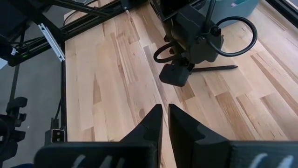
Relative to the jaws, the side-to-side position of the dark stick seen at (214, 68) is one hundred sixty-four millimetres to the right.
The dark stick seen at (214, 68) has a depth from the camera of four hundred nineteen millimetres.
